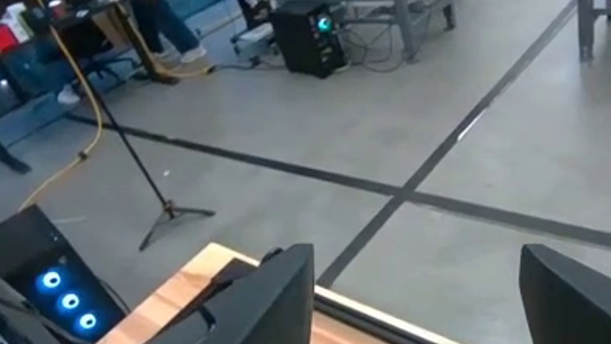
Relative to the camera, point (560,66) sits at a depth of 3.0 m.
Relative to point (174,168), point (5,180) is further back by 0.7 m.
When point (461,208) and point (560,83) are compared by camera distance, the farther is point (560,83).
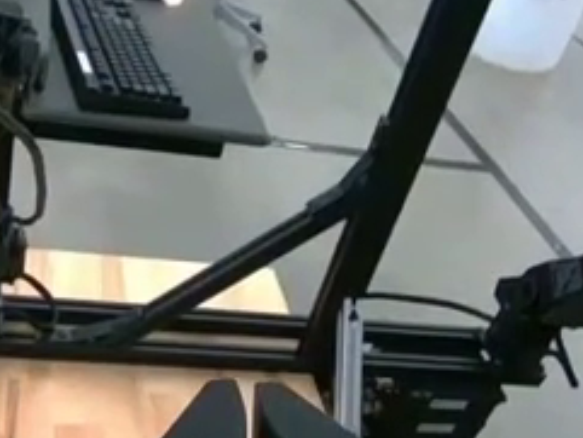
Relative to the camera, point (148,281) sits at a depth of 0.9 m.
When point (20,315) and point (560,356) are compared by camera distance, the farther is point (560,356).
